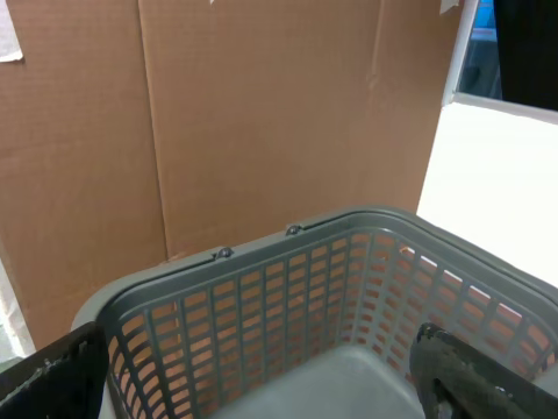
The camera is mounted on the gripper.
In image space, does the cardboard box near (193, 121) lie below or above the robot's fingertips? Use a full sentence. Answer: In the photo, the cardboard box near (193, 121) is above the robot's fingertips.
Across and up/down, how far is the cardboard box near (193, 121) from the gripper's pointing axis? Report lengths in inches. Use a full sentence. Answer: To line the gripper up with the cardboard box near (193, 121) in its own frame, it should move 3.2 in left and 1.5 in down.
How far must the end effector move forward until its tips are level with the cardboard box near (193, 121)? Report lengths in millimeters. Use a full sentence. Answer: The remaining forward travel before the fingers are even with the cardboard box near (193, 121) is 407 mm.
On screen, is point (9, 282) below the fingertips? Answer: Nope.
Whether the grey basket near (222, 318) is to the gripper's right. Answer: Nope.
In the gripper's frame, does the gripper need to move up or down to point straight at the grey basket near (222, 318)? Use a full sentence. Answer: To aim directly at the grey basket near (222, 318), the end effector must shift, in its own frame, down.
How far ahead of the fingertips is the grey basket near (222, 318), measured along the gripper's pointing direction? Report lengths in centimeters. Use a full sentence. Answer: The along-axis distance from the fingertips to the grey basket near (222, 318) works out to 27.5 cm.
